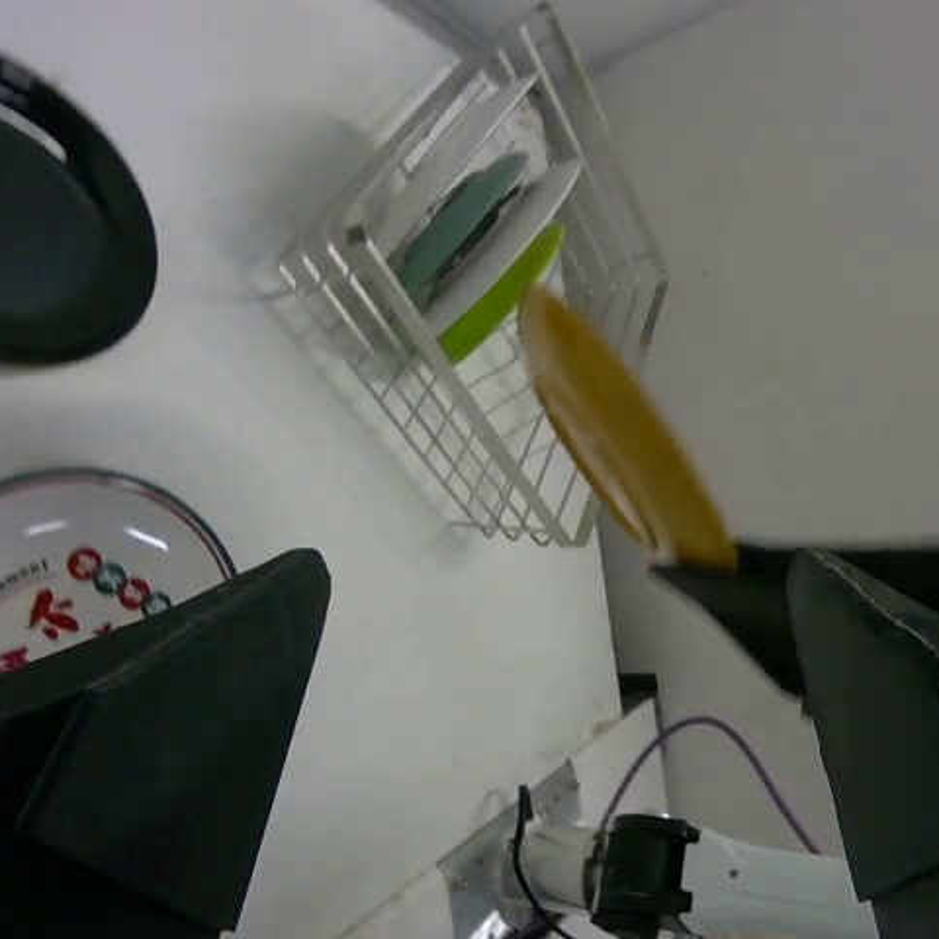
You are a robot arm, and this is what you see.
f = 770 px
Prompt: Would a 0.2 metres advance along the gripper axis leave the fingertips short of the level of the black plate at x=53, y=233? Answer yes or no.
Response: yes

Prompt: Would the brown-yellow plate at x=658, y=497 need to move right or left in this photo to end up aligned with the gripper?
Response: left

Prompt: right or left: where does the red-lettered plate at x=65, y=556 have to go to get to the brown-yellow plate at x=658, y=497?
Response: right

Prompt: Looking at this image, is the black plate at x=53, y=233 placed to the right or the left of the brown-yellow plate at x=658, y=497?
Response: left

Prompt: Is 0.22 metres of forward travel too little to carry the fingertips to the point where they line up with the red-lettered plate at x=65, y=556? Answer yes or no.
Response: no

